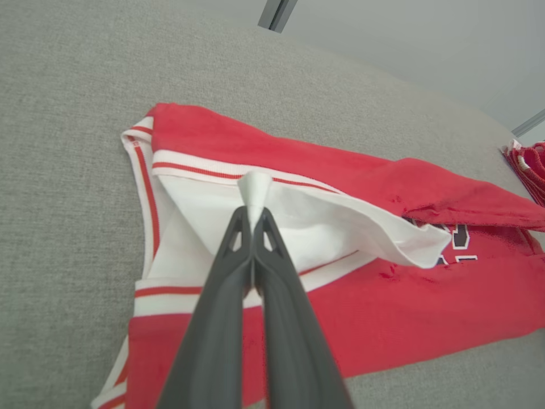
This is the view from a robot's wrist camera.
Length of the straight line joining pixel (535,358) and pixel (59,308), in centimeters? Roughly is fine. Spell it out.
thirty-nine centimetres
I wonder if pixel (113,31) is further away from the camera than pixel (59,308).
yes
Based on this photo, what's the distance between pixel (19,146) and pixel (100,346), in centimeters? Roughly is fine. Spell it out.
twelve centimetres
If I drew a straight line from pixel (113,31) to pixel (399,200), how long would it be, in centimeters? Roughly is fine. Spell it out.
twenty-eight centimetres
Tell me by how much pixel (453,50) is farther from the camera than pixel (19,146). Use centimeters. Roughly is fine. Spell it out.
sixty centimetres
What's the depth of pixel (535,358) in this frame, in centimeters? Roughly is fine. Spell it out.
twenty-seven centimetres
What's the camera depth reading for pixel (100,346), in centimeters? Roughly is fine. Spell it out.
thirteen centimetres
